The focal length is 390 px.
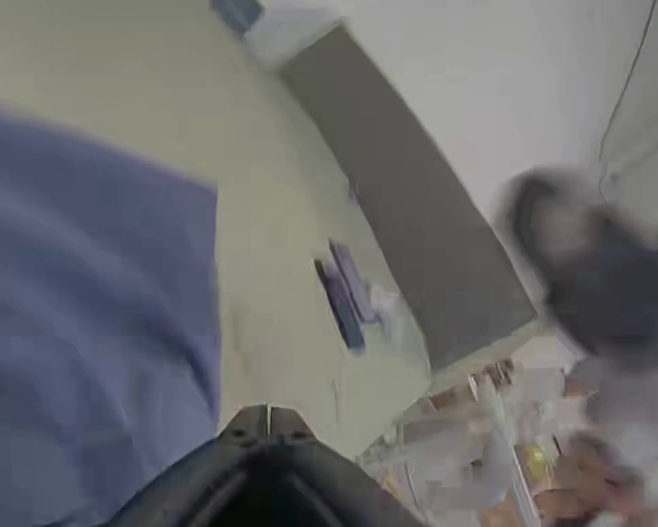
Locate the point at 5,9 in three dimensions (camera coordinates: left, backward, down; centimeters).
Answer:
(27.3, -20.4, -22.4)

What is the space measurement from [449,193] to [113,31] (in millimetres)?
842

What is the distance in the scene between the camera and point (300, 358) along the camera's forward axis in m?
0.42

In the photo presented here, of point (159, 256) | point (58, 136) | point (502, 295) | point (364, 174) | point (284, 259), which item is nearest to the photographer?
point (58, 136)

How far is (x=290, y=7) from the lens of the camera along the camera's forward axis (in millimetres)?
1159

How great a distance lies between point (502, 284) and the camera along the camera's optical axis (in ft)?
2.89

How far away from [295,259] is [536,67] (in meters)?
2.05

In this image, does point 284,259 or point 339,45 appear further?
point 339,45

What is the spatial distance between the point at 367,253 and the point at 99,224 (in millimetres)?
706

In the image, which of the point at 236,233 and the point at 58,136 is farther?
the point at 236,233

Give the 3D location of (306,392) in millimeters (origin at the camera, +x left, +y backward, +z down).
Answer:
(21, -395, 137)

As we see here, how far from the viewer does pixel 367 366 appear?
0.58m

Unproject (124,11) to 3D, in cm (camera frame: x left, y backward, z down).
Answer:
(30.0, -45.0, -38.8)

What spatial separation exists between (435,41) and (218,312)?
5.824 feet

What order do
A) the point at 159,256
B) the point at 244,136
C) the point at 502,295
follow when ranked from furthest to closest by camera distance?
1. the point at 502,295
2. the point at 244,136
3. the point at 159,256

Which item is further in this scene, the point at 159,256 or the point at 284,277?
the point at 284,277

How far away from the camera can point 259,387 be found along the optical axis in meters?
0.32

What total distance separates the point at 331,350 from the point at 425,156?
70.6cm

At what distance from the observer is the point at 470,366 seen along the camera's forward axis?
91.9cm

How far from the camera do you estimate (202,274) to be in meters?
0.33

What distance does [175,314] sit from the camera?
0.881 feet

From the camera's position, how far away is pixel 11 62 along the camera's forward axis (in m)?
0.20

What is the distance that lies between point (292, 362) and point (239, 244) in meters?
0.14
